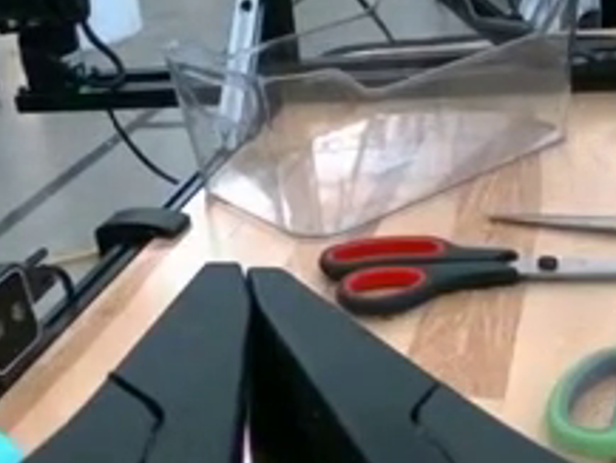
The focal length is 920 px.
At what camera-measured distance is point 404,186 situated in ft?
1.972

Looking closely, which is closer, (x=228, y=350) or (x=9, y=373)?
(x=228, y=350)

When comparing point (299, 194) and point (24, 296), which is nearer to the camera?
point (24, 296)

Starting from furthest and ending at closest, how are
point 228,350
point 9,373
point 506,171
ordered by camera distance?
point 506,171, point 9,373, point 228,350

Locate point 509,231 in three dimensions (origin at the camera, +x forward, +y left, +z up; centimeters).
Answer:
(56.2, -11.4, 0.1)

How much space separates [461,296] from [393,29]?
1.133 ft

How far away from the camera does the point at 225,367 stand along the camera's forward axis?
3.08 inches

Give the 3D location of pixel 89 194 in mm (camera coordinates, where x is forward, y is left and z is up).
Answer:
(2636, 636, 106)

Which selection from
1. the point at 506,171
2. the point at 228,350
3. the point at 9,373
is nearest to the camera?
the point at 228,350

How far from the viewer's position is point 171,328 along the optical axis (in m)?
0.086

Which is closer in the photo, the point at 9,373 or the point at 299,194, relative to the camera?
the point at 9,373

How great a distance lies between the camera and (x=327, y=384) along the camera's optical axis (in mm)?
76

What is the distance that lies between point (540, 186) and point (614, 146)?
3.11 inches

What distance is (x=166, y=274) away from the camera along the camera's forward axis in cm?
55.9

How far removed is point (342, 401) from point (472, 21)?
28.03 inches

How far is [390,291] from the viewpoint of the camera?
500 mm

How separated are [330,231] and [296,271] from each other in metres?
0.046

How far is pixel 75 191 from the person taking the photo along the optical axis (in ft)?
8.772

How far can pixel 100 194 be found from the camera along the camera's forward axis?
2.622 meters

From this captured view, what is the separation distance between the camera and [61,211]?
254.4 cm

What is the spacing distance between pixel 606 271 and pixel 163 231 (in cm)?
26.6

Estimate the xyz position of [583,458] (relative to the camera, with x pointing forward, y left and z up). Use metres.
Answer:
(0.378, -0.102, -0.085)

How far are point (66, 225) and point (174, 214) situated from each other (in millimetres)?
1915
